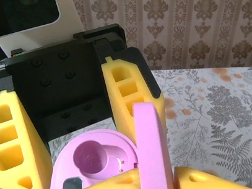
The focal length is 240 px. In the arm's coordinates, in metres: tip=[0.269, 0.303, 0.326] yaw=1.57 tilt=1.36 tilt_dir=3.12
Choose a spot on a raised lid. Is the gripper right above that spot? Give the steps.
Raised lid: pixel (152, 142)
Spot straight below the gripper: (161, 178)
Gap right in the image ≈ -0.005 m
Gap up in the image ≈ -0.004 m
Image right, in the arm's axes = (cos(yaw), sin(yaw)) = (cos(1.57), sin(1.57)) = (0.001, 1.000)
Image up, in the arm's axes = (-sin(yaw), cos(yaw)) = (-1.000, 0.001)
Move = gap right * image right + gap up * image up = -0.005 * (0.001, 1.000) + (-0.004) * (-1.000, 0.001) = (0.004, -0.005) m
Goal = tip + move = (0.269, 0.303) + (0.004, -0.005) = (0.273, 0.298) m
Length of the move = sqrt(0.004^2 + (-0.005)^2) = 0.006 m
Lined up (within 0.02 m)? 0.006 < 0.02, so yes
